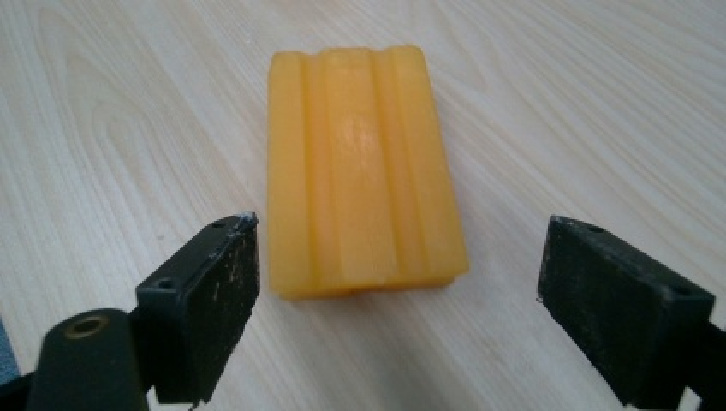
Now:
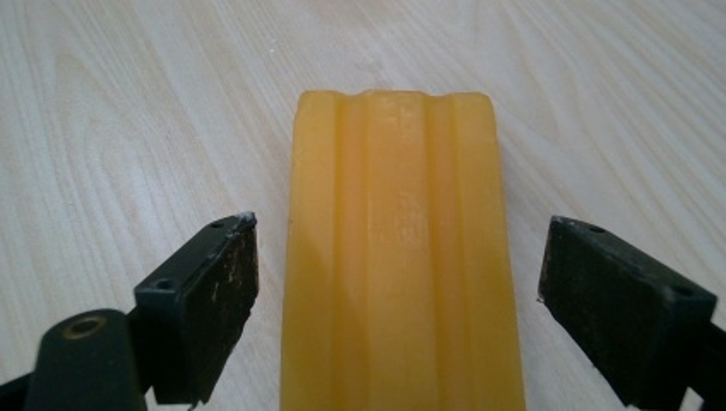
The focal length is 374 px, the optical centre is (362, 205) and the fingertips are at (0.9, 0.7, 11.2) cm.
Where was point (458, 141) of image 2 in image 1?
[399, 84]
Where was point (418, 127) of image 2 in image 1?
[367, 76]
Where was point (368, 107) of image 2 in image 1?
[326, 62]
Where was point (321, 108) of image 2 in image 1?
[288, 65]
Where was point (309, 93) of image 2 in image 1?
[278, 54]
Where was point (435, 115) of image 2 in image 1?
[379, 65]
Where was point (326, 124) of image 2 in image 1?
[293, 74]
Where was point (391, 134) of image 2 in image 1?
[346, 83]
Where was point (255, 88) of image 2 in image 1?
[236, 69]
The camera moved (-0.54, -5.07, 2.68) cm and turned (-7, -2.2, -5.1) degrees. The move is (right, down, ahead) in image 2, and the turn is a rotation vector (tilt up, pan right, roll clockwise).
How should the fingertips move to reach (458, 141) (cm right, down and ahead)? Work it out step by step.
In image 1: (399, 84)
Lens distortion: small
With the camera's turn undone = (399, 84) rotated by (7, 2.2, 5.1) degrees = (429, 35)
Disparity in y = 35 - 141 = -106 px
Pixels from centre = 35 - 205 = -170 px
Depth = (focal length * move down - pixels from centre * move ahead) / disparity = (374 * (-5.07) - (-170) * 2.68) / (-106) = (-1896.18 - (-455.6)) / (-106) = -1440.58 / (-106) = 13.6 cm
Right of the camera = (x - centre x) * depth / focal length = (458 - 362) * 13.6 / 374 = 3.5 cm
Down from the camera = (y - centre y) * depth / focal length = (141 - 205) * 13.6 / 374 = -2.3 cm
Offset = (right, down, depth) - fingertips = (3.5, -2.3, 13.6) - (0.9, 0.7, 11.2) = (2.6, -3.0, 2.4) cm
If I closed now, would that point be between the fingertips? no
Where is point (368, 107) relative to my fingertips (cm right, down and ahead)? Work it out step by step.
In image 1: (326, 62)
Lens distortion: small
With the camera's turn undone = (326, 62) rotated by (7, 2.2, 5.1) degrees = (354, 5)
Disparity in y = 5 - 107 = -102 px
Pixels from centre = 5 - 205 = -200 px
Depth = (focal length * move down - pixels from centre * move ahead) / disparity = (374 * (-5.07) - (-200) * 2.68) / (-102) = (-1896.18 - (-536)) / (-102) = -1360.18 / (-102) = 13.3 cm
Right of the camera = (x - centre x) * depth / focal length = (368 - 362) * 13.3 / 374 = 0.2 cm
Down from the camera = (y - centre y) * depth / focal length = (107 - 205) * 13.3 / 374 = -3.5 cm
Offset = (right, down, depth) - fingertips = (0.2, -3.5, 13.3) - (0.9, 0.7, 11.2) = (-0.7, -4.2, 2.1) cm
If I closed now, would that point be between the fingertips? no
